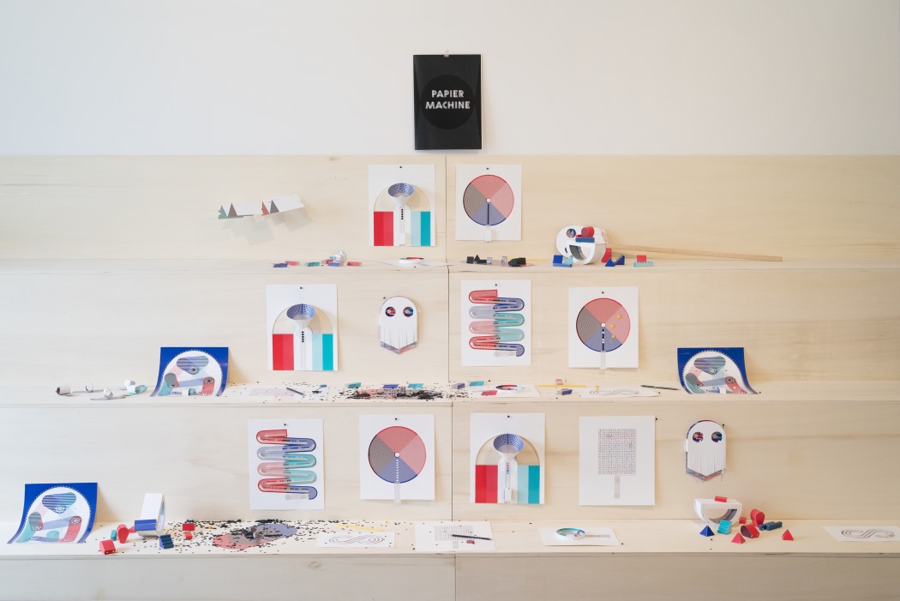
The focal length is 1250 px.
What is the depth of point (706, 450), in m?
3.557
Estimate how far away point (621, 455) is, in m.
3.929
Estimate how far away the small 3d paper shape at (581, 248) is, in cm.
434.9
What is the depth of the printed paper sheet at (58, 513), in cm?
350.2
